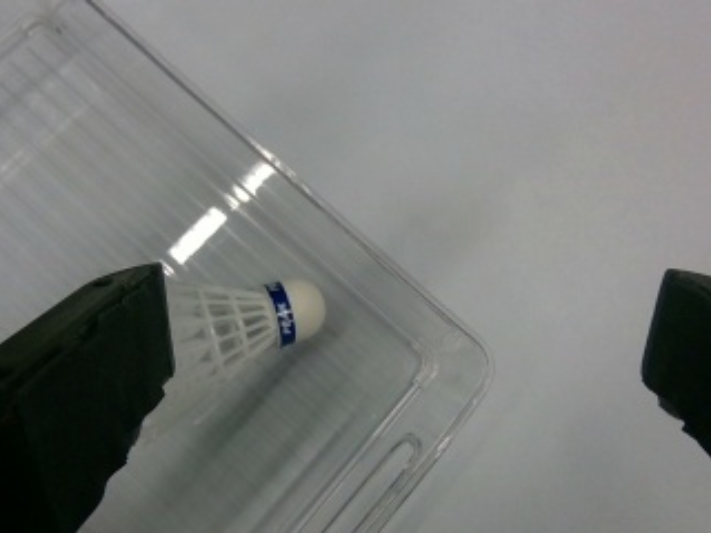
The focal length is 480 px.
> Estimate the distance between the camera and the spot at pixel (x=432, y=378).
21.3 cm.
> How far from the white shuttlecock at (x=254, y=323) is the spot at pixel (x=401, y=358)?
7.0 cm.
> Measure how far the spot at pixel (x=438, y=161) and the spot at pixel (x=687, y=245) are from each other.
12.9 cm.
